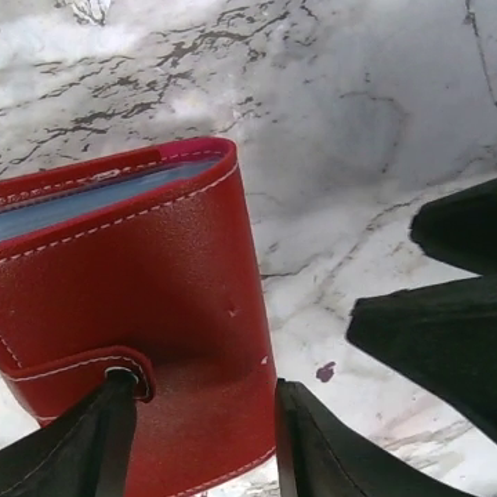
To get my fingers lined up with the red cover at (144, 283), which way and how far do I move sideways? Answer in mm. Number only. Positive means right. -13
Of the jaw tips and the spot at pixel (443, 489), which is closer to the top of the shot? the jaw tips
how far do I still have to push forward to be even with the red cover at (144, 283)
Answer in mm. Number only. 11
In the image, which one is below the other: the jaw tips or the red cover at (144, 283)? the jaw tips
